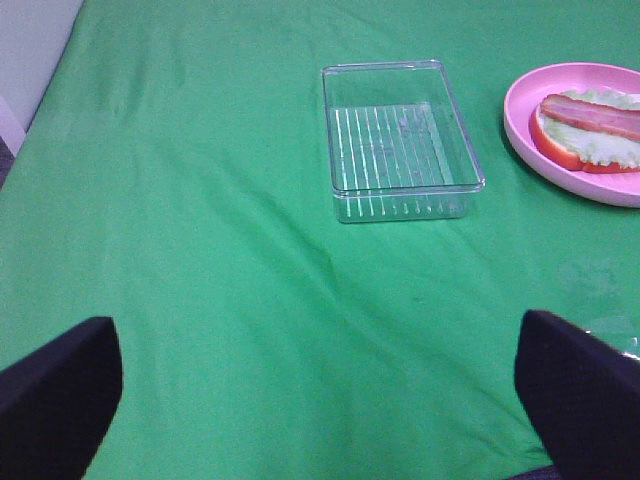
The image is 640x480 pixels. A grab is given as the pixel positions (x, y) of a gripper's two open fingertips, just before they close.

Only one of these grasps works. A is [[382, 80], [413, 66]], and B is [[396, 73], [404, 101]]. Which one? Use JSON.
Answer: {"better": "B", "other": "finger_hits_object"}

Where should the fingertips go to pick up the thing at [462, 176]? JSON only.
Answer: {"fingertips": [[424, 135], [476, 127]]}

